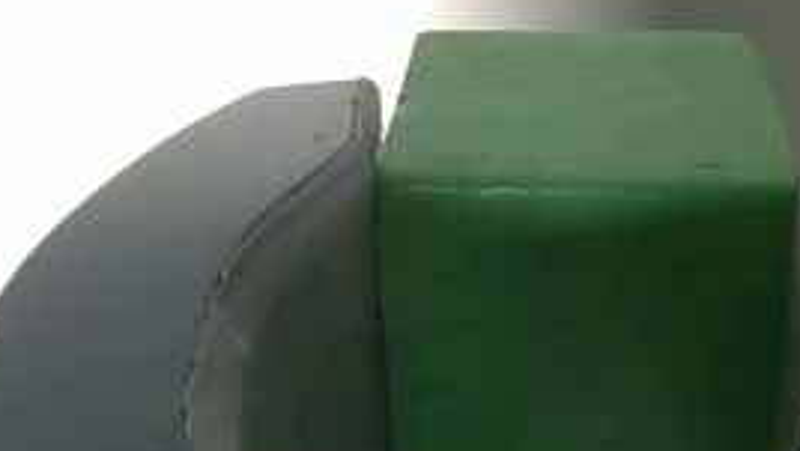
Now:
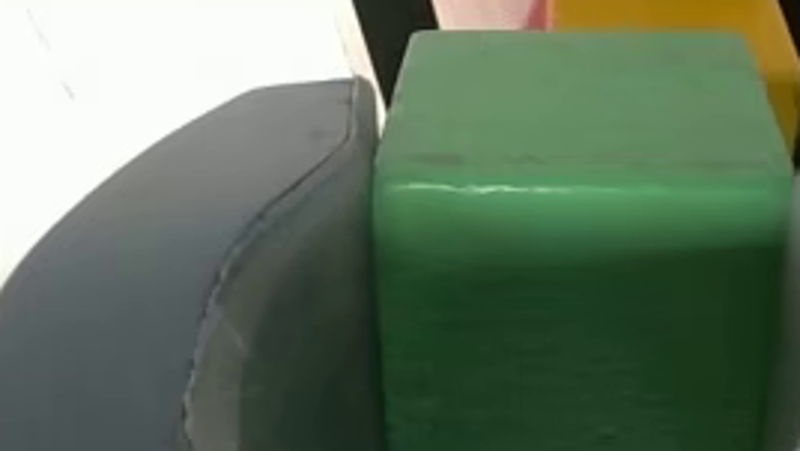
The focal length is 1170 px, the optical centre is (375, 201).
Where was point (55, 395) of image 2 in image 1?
on the gripper
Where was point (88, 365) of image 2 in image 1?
on the gripper
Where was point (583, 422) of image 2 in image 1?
on the gripper
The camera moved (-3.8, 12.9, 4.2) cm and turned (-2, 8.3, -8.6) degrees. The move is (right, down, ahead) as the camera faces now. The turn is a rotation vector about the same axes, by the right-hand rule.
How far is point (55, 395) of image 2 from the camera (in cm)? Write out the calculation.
Same point in image 1: it moves with the camera, so can't triangulate
Depth by eye ≈ 8.2 cm
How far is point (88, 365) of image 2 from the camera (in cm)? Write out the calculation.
Same point in image 1: it moves with the camera, so can't triangulate
Depth by eye ≈ 8.3 cm
